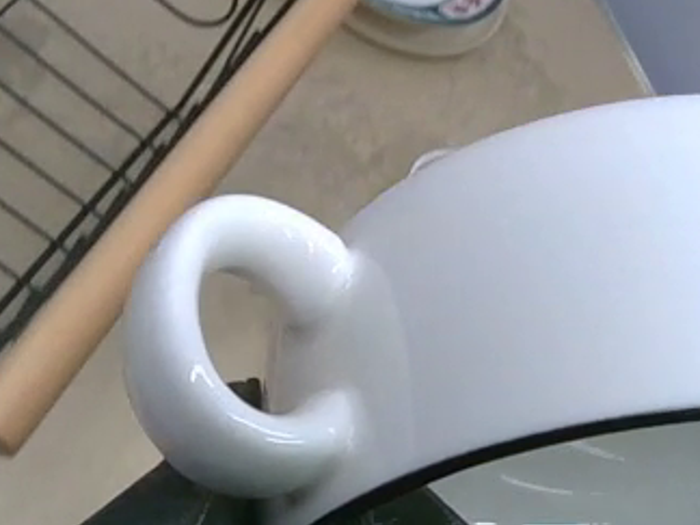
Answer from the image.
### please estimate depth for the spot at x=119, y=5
55.0 cm

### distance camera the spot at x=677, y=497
16.4 cm

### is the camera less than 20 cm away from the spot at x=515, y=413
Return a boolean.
true

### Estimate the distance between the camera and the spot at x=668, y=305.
8.2 cm

